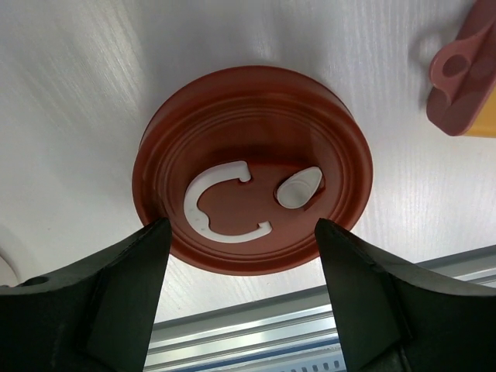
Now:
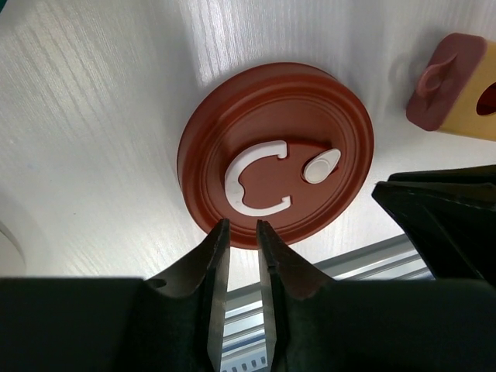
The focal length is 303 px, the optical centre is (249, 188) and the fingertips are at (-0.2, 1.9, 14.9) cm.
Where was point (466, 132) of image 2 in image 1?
out of view
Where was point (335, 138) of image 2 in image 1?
[314, 153]
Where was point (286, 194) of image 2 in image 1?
[262, 219]
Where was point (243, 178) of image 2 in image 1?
[203, 204]
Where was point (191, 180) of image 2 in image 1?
[147, 208]
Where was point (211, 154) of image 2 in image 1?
[161, 180]
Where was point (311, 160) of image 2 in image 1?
[283, 181]
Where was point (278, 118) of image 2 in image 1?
[234, 136]
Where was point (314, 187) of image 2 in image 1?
[295, 212]
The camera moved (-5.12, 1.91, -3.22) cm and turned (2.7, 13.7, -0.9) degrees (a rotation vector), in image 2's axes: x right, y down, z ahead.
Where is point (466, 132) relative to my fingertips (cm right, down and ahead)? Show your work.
Match in image 1: out of view, so can't triangulate
Depth ≈ 17.8 cm
Right of the camera ≈ 12.9 cm
Down from the camera ≈ -3.4 cm
From the fingertips = (right, down, depth) - fingertips = (12.9, -3.4, 17.8) - (-0.2, 1.9, 14.9) = (13.1, -5.3, 2.9) cm
Between the fingers? no
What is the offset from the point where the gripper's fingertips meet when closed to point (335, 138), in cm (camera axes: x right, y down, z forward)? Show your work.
Match in image 1: (314, 153)
Lens distortion: small
Corrected for the turn = (314, 153) rotated by (-2.7, -13.7, 0.9) degrees = (241, 169)
Disparity in x = 241 - 335 = -94 px
Pixels from centre = 241 - 249 = -8 px
Depth = (focal length · move right - pixels from centre · move ahead) / disparity = (303 · (-5.12) - (-8) · (-3.22)) / (-94) = (-1551.36 - 25.76) / (-94) = -1577.12 / (-94) = 16.8 cm
Right of the camera = (x - centre x) · depth / focal length = (335 - 249) · 16.8 / 303 = 4.8 cm
Down from the camera = (y - centre y) · depth / focal length = (138 - 188) · 16.8 / 303 = -2.8 cm
From the fingertips = (right, down, depth) - fingertips = (4.8, -2.8, 16.8) - (-0.2, 1.9, 14.9) = (5.0, -4.7, 1.9) cm
Between the fingers? no
